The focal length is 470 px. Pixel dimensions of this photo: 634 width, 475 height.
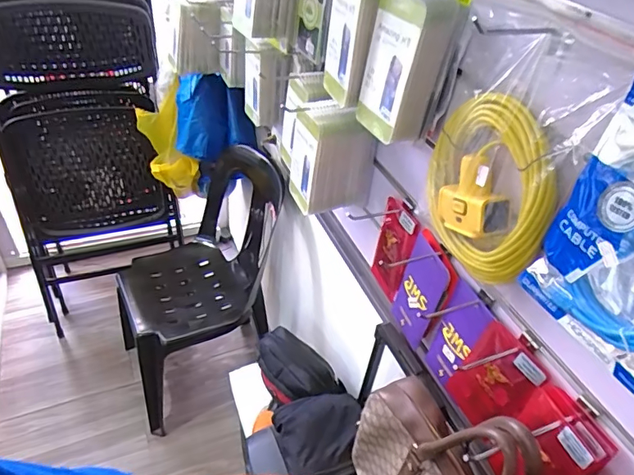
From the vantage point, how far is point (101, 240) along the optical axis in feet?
5.98

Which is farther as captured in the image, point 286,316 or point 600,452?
point 286,316

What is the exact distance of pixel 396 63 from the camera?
55.4 cm

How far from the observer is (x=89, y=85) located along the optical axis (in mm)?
1312

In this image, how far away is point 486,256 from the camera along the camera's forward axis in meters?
0.52

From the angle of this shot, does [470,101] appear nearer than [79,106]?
Yes

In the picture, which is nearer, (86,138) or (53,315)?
(86,138)

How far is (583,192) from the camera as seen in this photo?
1.333 ft

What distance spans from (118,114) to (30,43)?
0.26 meters

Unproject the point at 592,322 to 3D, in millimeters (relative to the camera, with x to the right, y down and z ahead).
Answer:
(239, 73, 409)

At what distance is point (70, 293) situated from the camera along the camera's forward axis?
171.5 cm

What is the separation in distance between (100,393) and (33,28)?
1064 millimetres

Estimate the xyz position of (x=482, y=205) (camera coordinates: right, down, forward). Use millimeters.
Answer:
(176, -33, 501)

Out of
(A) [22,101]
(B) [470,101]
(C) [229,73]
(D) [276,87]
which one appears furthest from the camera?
(A) [22,101]

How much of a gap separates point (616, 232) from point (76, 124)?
1.36 m

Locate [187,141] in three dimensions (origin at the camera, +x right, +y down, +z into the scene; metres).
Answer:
(-0.360, -0.268, 1.316)

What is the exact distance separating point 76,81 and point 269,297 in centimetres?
81.5

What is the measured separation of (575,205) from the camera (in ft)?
1.36

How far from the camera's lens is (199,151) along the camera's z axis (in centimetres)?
132.2

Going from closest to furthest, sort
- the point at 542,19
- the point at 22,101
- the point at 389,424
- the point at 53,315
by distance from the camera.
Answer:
the point at 542,19, the point at 389,424, the point at 22,101, the point at 53,315

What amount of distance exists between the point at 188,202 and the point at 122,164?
474mm

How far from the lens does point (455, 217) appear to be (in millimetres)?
543

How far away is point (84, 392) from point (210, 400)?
1.288 ft
